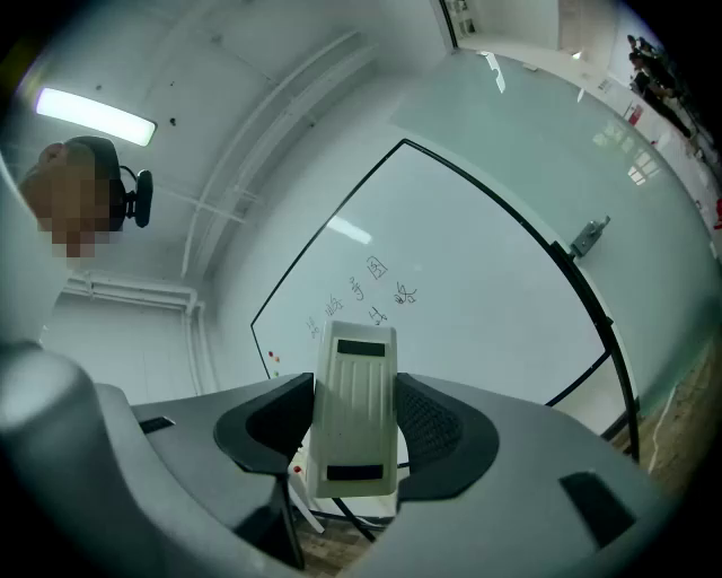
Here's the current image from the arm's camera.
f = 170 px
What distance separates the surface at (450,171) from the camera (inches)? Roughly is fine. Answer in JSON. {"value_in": 16}
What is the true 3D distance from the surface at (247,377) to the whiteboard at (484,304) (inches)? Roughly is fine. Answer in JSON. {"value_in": 79}
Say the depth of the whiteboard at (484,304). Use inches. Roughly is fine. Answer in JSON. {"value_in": 14}
